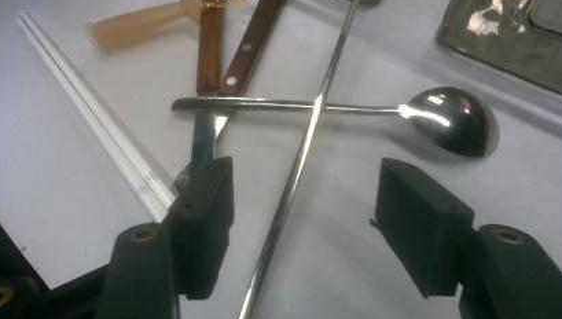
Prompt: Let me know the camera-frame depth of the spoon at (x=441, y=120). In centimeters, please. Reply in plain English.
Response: The spoon at (x=441, y=120) has a depth from the camera of 14.9 centimeters.

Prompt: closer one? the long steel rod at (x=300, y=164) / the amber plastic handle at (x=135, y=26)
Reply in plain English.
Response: Between the long steel rod at (x=300, y=164) and the amber plastic handle at (x=135, y=26), the lens is nearest to the long steel rod.

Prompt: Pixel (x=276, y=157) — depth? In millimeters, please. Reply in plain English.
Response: Looking through the camera, pixel (x=276, y=157) is about 166 millimeters away.

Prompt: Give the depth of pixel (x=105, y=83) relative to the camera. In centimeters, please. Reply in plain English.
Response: The camera sees pixel (x=105, y=83) at a depth of 20.4 centimeters.

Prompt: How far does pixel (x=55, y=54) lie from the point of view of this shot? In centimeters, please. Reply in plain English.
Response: Looking through the camera, pixel (x=55, y=54) is about 22.2 centimeters away.

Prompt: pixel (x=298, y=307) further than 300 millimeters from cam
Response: no

